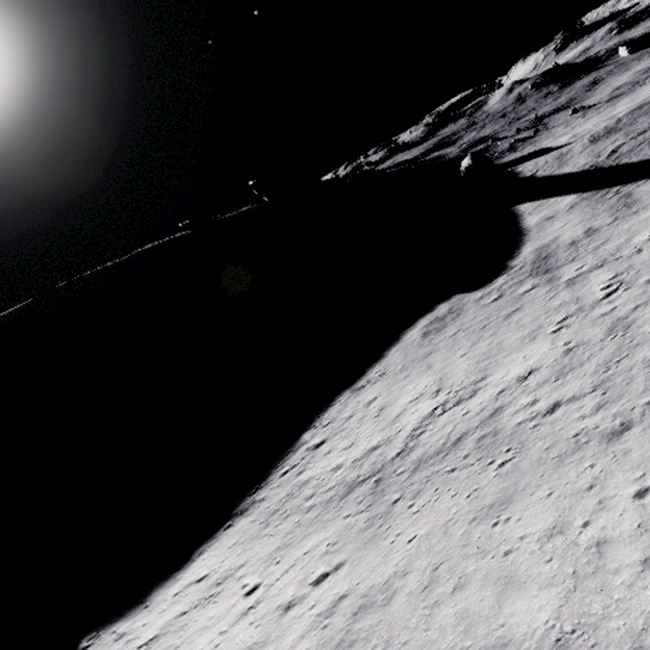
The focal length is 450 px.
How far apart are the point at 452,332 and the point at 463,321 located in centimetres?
131

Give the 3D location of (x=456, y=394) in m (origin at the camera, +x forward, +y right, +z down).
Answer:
(20.38, 5.92, 3.18)

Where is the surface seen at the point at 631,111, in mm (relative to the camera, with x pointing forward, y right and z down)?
(51679, 33962, -23556)

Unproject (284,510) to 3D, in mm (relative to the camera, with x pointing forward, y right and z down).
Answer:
(20326, -1838, 8504)

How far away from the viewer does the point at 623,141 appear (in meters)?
43.4

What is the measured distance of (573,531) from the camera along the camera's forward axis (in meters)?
10.8

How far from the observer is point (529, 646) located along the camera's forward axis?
29.2 ft

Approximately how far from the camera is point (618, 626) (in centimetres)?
834

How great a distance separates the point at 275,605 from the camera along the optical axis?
14778mm

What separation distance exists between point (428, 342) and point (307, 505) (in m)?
13.1

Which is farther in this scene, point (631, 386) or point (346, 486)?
point (346, 486)

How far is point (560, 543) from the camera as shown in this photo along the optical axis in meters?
10.6

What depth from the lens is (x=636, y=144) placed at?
40964 mm

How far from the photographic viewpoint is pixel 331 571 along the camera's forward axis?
14.6 m

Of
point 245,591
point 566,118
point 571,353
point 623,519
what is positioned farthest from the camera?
point 566,118

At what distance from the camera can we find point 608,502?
35.8ft

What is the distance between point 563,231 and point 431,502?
2739 cm

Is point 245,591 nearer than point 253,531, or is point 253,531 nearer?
point 245,591

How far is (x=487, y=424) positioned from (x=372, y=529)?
580 centimetres

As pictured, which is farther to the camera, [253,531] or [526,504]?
[253,531]

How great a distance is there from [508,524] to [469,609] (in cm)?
263

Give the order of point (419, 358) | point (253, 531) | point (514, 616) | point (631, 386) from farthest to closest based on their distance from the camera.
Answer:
point (419, 358) > point (253, 531) > point (631, 386) > point (514, 616)

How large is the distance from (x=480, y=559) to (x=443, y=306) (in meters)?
23.1
